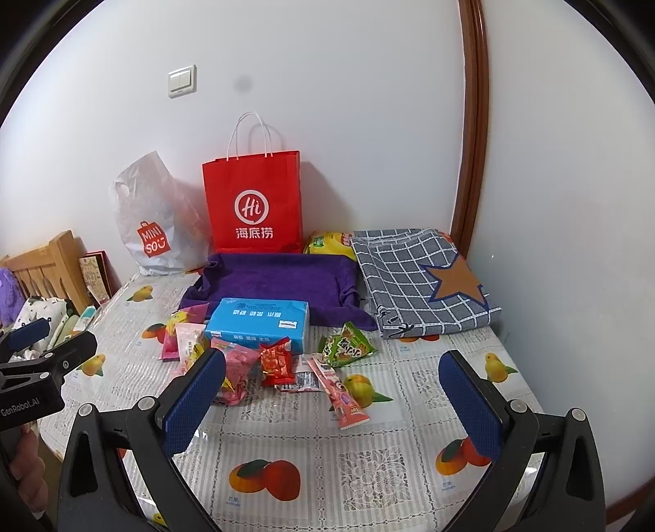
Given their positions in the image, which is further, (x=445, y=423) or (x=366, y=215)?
(x=366, y=215)

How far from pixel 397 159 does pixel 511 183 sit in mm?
308

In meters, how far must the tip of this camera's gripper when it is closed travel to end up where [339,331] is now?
0.31

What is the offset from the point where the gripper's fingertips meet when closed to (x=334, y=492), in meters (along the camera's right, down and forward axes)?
(0.002, 0.199, 0.075)

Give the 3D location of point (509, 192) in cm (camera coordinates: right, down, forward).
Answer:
(43.2, -20.9, 47.9)

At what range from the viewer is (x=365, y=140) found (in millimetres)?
582

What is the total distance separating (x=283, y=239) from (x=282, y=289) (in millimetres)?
129

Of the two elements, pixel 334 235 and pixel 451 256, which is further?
pixel 334 235

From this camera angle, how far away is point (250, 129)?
546mm

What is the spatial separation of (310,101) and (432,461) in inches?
29.32

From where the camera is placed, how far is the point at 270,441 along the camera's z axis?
10.02 inches

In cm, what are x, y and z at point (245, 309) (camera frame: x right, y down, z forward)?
(-13.6, 4.9, 38.2)

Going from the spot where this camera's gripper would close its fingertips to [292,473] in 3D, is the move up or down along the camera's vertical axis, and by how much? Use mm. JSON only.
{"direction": "down", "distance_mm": 185}

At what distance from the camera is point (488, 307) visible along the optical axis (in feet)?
1.41

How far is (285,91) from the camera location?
49.8cm

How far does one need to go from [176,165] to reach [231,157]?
0.18 meters

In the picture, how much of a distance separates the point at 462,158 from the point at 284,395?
28.65 inches

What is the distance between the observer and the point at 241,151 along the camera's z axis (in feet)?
1.88

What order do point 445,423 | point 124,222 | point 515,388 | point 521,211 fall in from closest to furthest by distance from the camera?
1. point 445,423
2. point 515,388
3. point 521,211
4. point 124,222

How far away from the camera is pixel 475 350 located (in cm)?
38.3

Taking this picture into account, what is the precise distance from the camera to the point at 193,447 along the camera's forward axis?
9.09 inches

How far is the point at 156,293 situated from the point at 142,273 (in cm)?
14.4

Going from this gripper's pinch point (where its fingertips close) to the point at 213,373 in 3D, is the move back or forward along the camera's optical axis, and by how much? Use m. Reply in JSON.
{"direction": "back", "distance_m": 0.036}

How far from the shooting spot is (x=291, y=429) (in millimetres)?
270

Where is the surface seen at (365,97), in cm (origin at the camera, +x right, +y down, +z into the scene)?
(8.5, -46.0, 51.7)

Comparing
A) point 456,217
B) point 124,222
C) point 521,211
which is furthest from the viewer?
point 456,217

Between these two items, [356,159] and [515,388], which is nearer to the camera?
[515,388]
